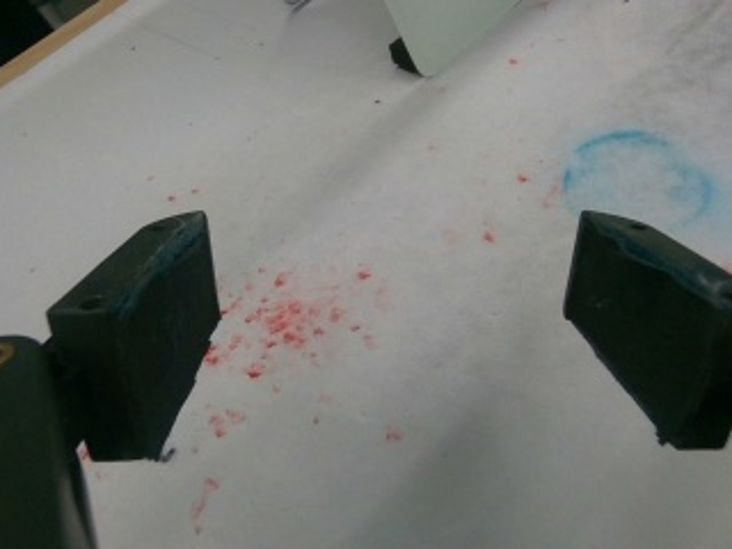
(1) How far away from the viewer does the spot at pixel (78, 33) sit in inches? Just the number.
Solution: 14.9
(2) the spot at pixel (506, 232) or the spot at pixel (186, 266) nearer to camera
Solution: spot at pixel (186, 266)
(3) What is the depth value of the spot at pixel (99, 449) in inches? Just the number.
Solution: 3.1
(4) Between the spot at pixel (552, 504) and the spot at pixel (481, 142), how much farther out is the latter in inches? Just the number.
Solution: 3.0
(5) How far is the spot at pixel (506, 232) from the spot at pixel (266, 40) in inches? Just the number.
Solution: 8.0
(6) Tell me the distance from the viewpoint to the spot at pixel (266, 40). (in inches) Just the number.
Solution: 11.6
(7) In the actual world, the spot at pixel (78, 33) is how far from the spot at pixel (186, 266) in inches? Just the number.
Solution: 15.1
